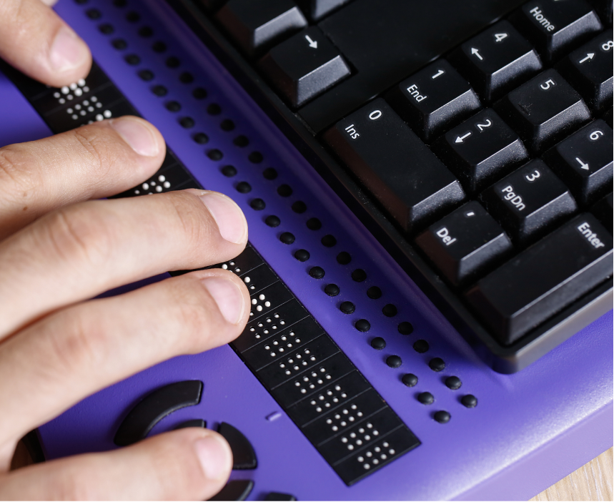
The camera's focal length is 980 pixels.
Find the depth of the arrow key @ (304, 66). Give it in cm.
26.4 cm
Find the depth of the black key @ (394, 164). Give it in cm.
25.1 cm
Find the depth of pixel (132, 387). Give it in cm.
25.0 cm
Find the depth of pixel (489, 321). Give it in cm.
23.8 cm
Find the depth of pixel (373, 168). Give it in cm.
25.2 cm
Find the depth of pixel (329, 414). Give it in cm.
24.6 cm
